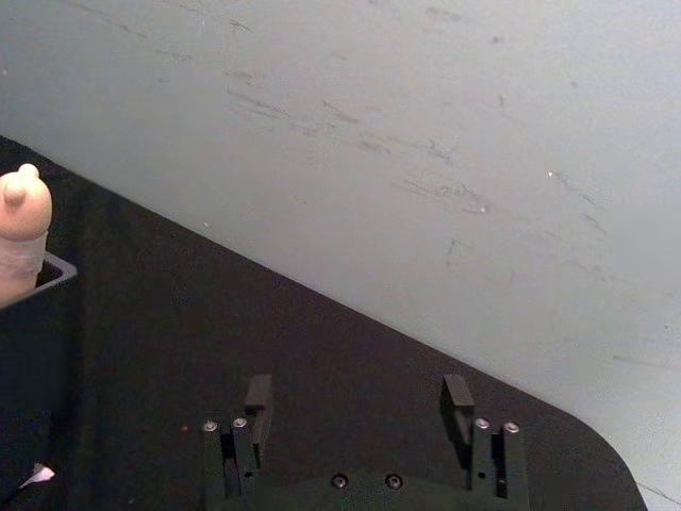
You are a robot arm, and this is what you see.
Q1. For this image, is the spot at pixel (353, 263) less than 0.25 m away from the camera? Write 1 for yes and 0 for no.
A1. 0

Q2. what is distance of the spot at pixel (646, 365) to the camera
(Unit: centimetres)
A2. Around 39.4 cm.

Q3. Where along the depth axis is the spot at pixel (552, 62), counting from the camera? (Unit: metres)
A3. Around 0.328 m.

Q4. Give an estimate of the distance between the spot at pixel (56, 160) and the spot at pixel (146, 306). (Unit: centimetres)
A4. Around 28.2 cm.

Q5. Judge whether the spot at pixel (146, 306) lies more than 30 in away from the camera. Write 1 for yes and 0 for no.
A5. 0

